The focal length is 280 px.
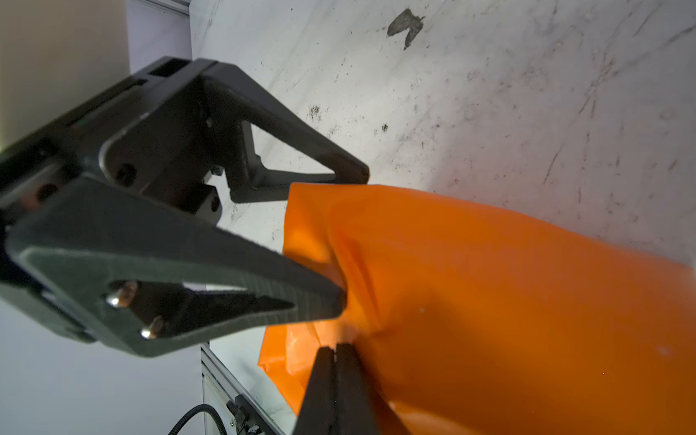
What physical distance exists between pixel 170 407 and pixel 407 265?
0.776 m

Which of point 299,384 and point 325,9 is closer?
point 299,384

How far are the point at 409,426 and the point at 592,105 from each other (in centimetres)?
16.7

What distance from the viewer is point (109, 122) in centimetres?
8.2

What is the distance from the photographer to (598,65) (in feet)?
0.469

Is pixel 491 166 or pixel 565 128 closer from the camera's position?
pixel 565 128

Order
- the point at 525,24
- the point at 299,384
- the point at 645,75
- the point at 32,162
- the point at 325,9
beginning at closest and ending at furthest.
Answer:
the point at 32,162
the point at 299,384
the point at 645,75
the point at 525,24
the point at 325,9

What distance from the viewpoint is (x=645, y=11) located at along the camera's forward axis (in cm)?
13.0

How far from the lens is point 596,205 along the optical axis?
15.0cm

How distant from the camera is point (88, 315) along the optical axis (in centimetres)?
7.8

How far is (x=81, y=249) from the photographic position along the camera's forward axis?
0.197ft

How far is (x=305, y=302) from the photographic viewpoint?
82mm

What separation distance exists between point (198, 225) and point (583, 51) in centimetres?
19.6

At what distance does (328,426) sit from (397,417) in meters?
0.021

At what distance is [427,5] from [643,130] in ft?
0.486

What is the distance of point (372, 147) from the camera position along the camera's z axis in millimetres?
246

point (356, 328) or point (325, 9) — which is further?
point (325, 9)

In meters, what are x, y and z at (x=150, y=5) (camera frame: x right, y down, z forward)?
(-0.417, -0.418, 0.536)

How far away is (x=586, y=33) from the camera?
0.472 ft

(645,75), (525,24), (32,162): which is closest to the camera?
(32,162)

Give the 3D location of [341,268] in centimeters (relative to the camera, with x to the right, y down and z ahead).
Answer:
(-0.2, 1.5, 8.9)

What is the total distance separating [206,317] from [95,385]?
66.1cm

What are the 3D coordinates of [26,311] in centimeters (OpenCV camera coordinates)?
(-10.0, 2.7, 8.2)
